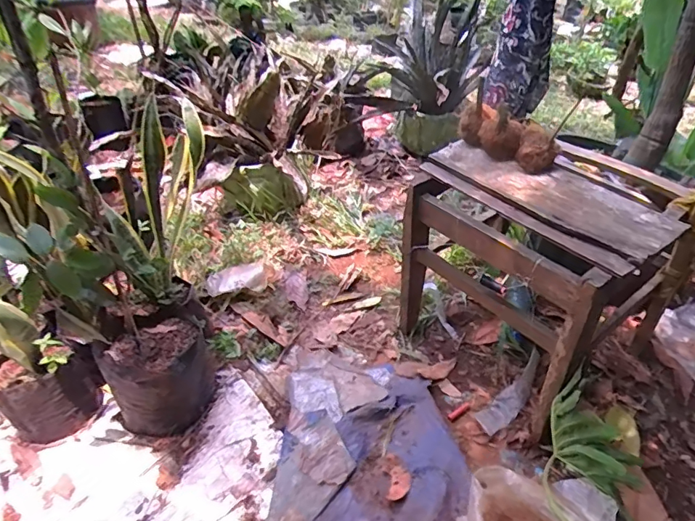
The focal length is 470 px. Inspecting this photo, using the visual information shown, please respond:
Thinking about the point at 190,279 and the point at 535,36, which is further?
the point at 190,279

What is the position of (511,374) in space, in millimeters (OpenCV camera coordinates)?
(388, 269, 1090)

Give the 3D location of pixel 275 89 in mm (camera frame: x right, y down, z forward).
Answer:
(-233, -563, 1580)

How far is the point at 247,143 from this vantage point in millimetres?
1715

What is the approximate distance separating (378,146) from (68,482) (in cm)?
175.3

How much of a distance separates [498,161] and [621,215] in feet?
0.943

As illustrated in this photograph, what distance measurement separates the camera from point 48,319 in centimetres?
119.4

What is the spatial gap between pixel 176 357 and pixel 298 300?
45.6cm

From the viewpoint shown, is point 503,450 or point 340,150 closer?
point 503,450

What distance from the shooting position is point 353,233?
5.433 ft

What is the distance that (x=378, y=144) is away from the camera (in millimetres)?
2264

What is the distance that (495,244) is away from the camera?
0.871 meters

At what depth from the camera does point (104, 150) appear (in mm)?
2232

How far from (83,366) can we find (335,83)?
1.290 metres

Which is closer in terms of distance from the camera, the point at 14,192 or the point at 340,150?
the point at 14,192

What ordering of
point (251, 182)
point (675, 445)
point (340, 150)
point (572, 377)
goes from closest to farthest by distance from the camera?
point (572, 377) → point (675, 445) → point (251, 182) → point (340, 150)

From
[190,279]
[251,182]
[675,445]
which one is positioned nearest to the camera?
[675,445]

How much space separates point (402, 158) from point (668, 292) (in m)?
1.355

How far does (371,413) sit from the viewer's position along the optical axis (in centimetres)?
102.2

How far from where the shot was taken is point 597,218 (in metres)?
0.797

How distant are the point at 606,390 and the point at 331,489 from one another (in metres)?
0.625

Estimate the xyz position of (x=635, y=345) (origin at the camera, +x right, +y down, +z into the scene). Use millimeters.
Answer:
(691, 205, 1088)

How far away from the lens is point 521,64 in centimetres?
100.0
